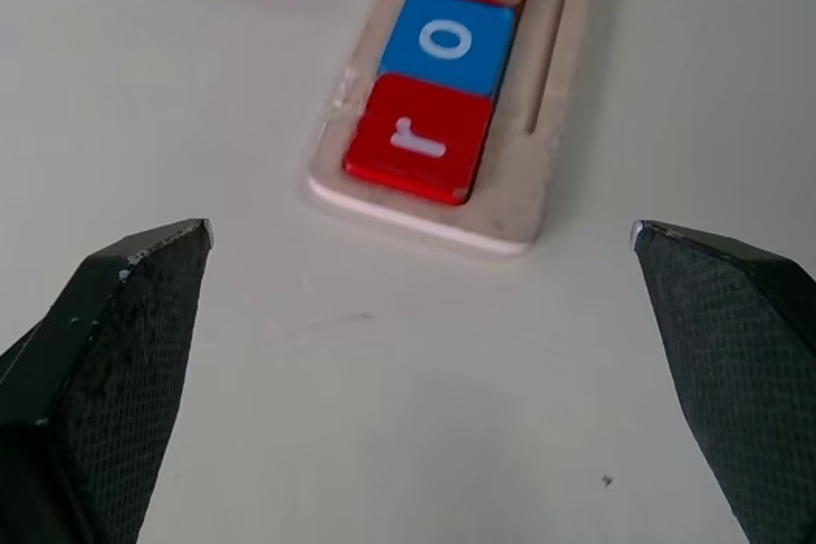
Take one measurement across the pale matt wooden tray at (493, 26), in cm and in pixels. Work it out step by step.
Real size ≈ 6.0 cm
Endpoints: (374, 0), (579, 46)
Apparent size = √((579 − 374)² + (46 − 0)²) = 210 px
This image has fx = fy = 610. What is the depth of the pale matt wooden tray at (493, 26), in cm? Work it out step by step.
Depth = focal length × real size / apparent size = 610 × 6.0 / 210 = 17.4 cm
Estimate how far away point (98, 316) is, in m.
0.065
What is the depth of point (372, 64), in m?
0.167
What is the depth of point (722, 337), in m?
0.077
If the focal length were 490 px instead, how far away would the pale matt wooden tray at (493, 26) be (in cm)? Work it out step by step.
Depth = focal length × real size / apparent size = 490 × 6.0 / 210 = 14.0 cm
